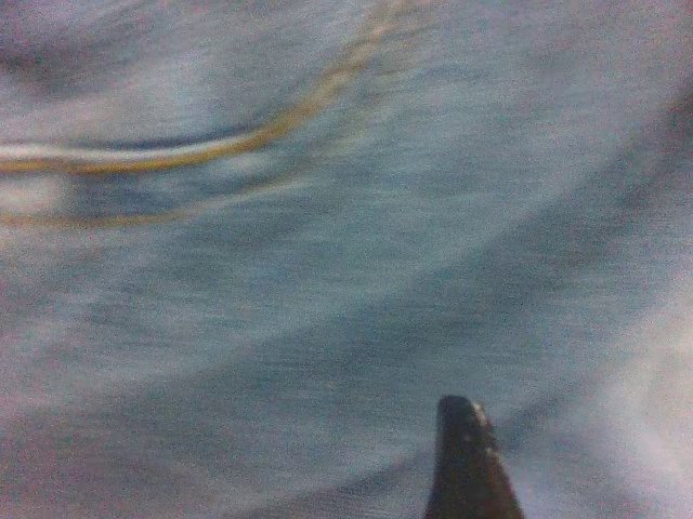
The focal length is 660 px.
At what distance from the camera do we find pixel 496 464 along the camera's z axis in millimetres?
99

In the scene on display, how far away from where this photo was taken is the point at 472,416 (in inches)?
4.48

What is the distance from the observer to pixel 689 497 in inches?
8.63

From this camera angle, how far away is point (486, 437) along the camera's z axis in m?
0.11

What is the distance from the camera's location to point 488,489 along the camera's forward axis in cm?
9.1

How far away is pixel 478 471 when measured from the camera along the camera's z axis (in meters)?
0.10

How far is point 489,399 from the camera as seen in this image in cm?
25.5
